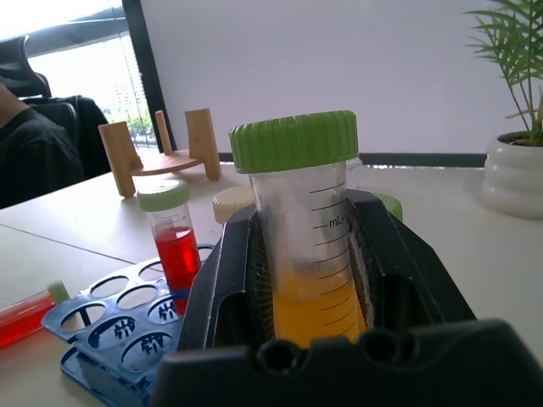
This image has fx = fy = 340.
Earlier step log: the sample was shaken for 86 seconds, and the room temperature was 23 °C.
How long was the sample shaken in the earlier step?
The sample was shaken for 86 seconds.
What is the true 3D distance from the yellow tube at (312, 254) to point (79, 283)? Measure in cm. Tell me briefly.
Close to 36.7 cm.
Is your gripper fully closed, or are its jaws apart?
Its jaws are apart, with a tube between them.
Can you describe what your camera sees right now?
A black gripper is in front of a white table, with a green-capped tube of orange liquid between its jaws. To the left are a blue rack and tubes of red liquid, with a small wooden stand behind them. In the background are a white board, a potted plant on the right, and a person in dark clothing near a window on the left.
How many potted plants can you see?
I can see one potted plant.
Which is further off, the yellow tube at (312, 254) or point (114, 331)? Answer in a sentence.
It's point (114, 331).
